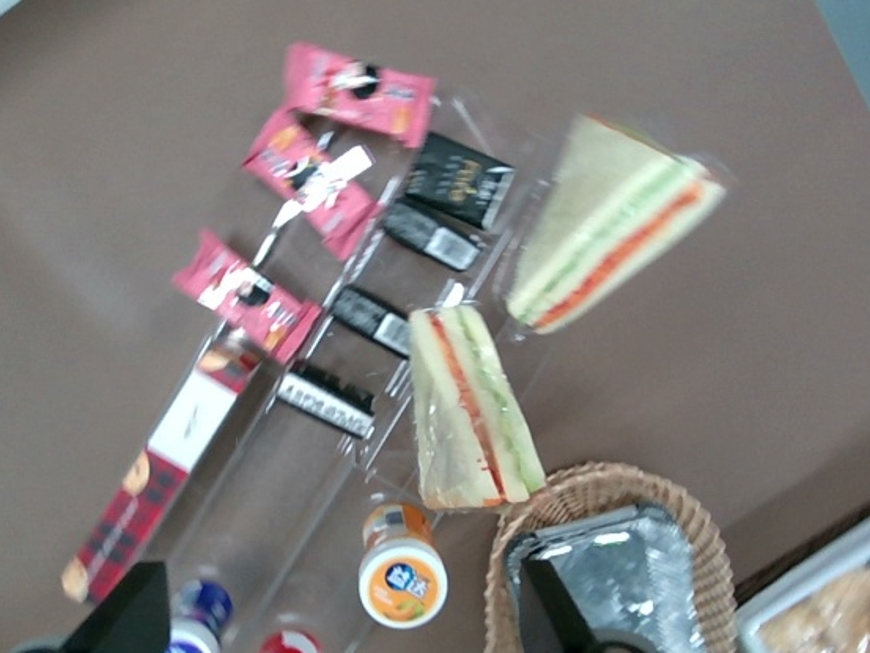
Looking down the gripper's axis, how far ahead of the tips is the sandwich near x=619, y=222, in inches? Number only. 8.5
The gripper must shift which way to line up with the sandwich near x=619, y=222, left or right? right
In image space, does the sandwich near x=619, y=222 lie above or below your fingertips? above
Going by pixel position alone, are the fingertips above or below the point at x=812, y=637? above
